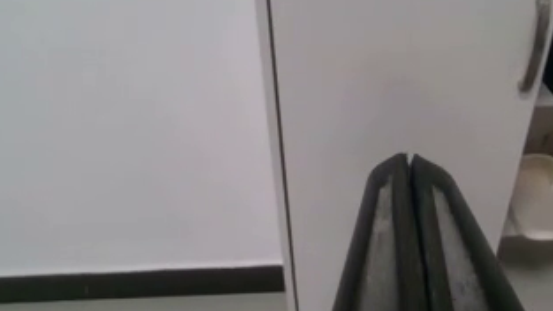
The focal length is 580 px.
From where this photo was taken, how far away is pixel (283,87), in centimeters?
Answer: 47 centimeters
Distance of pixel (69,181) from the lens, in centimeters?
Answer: 89 centimeters
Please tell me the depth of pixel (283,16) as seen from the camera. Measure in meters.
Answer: 0.43 meters
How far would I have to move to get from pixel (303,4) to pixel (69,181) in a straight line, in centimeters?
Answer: 57 centimeters
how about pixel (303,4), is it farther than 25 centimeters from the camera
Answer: Yes
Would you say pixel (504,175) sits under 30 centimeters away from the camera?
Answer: No
